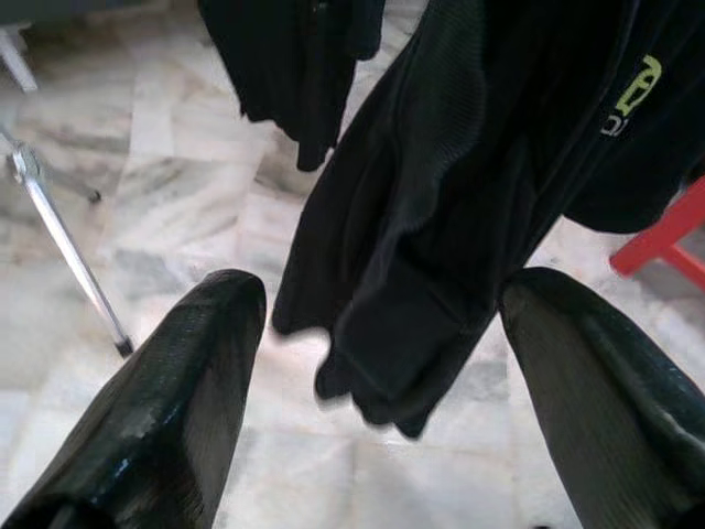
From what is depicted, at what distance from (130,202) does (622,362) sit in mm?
1164

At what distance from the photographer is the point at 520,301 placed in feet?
0.301

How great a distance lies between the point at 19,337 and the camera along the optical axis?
84.6cm

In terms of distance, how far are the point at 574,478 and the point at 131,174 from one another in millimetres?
1230

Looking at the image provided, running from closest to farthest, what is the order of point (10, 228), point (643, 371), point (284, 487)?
point (643, 371) → point (284, 487) → point (10, 228)

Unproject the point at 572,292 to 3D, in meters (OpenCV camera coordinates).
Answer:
(0.038, 0.005, 0.079)

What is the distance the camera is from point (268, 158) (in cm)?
116.9

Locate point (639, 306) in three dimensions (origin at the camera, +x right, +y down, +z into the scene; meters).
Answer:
(0.625, 0.100, 0.979)

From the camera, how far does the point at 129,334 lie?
0.863m

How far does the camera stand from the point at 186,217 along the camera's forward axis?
3.407 feet

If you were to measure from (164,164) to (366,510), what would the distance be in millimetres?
932

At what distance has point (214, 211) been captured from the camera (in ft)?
3.457

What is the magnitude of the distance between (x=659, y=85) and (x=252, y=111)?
2.831 feet

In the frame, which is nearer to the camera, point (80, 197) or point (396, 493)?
point (396, 493)

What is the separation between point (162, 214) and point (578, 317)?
3.595 feet

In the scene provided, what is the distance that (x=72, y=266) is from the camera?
768 mm

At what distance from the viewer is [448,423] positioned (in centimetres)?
81.8

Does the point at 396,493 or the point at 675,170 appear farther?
the point at 396,493

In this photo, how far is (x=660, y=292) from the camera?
1.008 meters

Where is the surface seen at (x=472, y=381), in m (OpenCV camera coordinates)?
(0.223, 0.233, 0.863)

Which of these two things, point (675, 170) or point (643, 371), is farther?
point (675, 170)

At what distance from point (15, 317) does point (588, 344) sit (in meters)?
1.074

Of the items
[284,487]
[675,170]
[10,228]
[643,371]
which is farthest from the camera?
[10,228]
